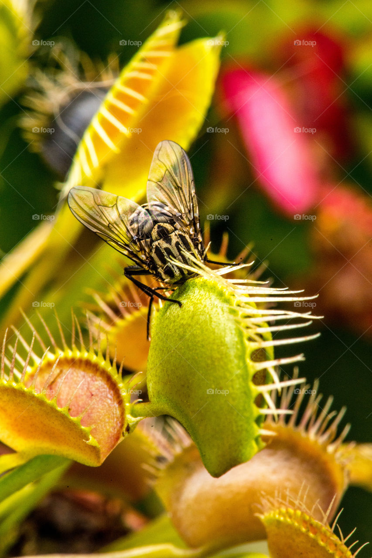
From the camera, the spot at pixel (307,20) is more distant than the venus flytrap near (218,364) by 7.0 centimeters.
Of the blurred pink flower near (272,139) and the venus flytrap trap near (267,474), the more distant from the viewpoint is the blurred pink flower.
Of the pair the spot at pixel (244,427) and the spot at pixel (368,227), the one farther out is the spot at pixel (368,227).
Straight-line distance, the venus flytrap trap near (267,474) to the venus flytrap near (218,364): 2.3 centimeters.
